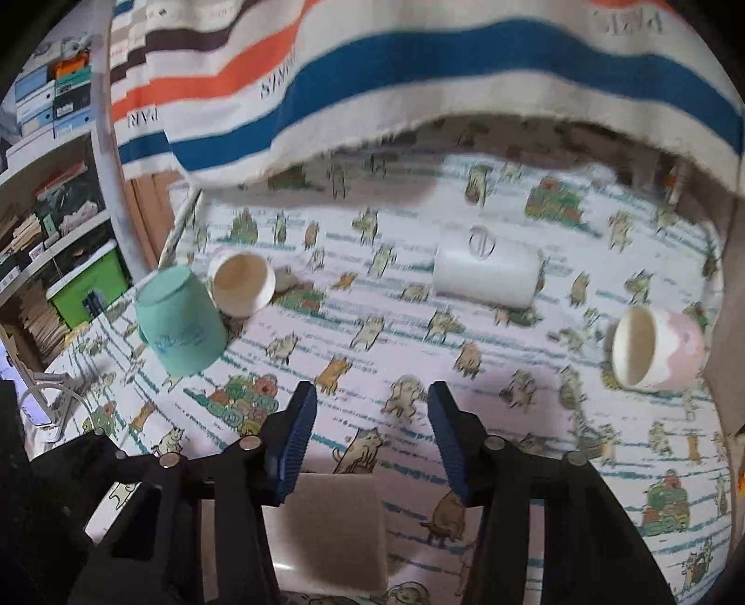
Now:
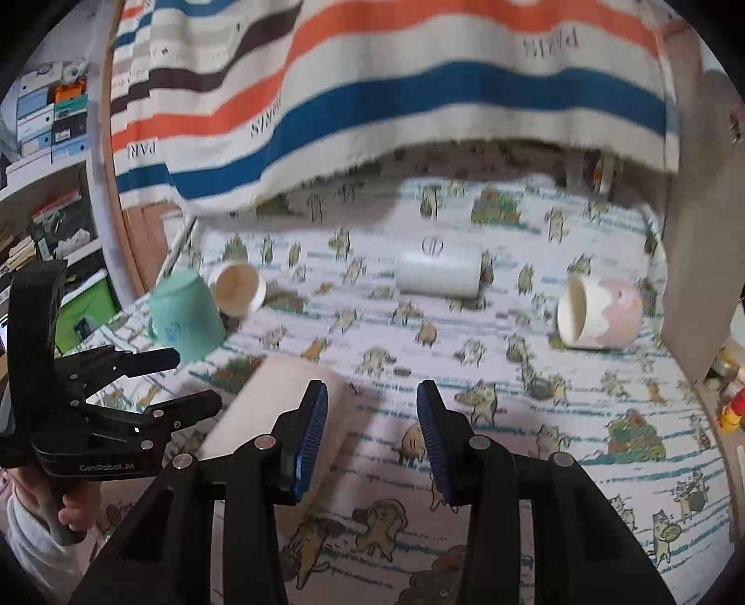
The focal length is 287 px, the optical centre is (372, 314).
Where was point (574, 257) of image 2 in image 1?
[634, 271]
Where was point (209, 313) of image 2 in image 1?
[204, 321]
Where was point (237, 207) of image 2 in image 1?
[245, 180]
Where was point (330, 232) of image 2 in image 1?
[355, 211]
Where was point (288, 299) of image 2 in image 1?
[302, 293]
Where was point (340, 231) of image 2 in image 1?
[366, 210]
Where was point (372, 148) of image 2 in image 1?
[410, 116]
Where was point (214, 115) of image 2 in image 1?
[219, 75]
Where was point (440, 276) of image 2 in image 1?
[488, 283]
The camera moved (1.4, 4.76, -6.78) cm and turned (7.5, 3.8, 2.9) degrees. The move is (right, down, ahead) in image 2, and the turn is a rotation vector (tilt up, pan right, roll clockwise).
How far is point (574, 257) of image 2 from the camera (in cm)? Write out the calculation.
Match in image 1: (634, 271)
Lens distortion: too large to triangulate
Depth by eye ≈ 34.2 cm
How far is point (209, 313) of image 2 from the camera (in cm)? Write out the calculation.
Match in image 1: (204, 321)
Lens distortion: too large to triangulate
Depth by eye ≈ 30.2 cm
